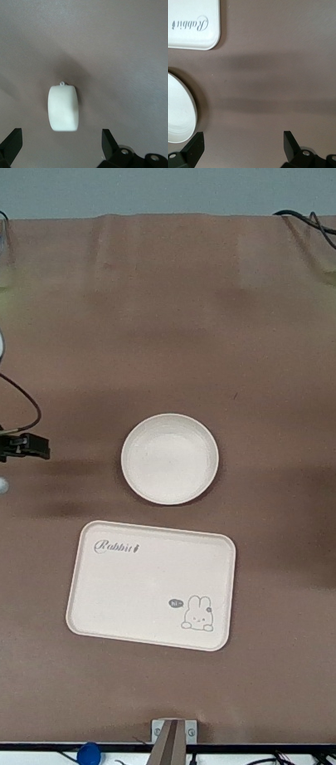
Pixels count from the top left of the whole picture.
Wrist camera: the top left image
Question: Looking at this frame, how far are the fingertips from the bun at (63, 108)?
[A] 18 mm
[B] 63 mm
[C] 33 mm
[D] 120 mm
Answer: C

